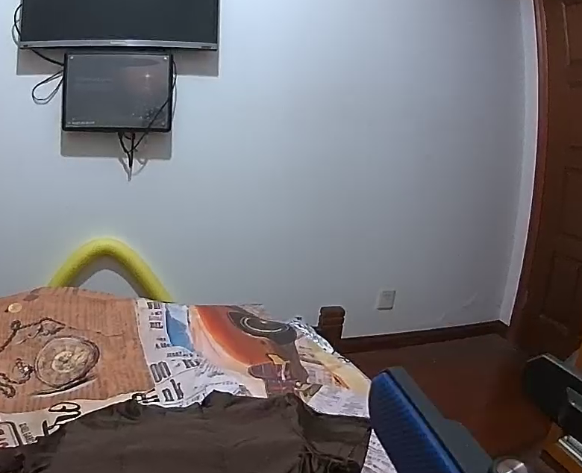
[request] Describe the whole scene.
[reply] This is a room with pale walls, a reddish-brown floor and a brown wooden door on the right. A bed with a printed cover stands in front, with dark cloth lying on it. Two dark screens with loose cables hang on the wall.
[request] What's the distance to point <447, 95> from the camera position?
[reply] 2.03 metres
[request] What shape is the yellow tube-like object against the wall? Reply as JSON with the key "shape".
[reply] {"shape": "arch"}
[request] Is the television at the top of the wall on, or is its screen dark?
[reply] Screen dark
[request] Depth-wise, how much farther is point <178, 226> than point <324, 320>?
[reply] 0.44 metres
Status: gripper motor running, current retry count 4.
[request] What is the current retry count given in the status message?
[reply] The current retry count is 4.
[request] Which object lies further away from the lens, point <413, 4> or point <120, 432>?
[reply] point <413, 4>
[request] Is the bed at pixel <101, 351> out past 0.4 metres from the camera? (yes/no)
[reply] yes
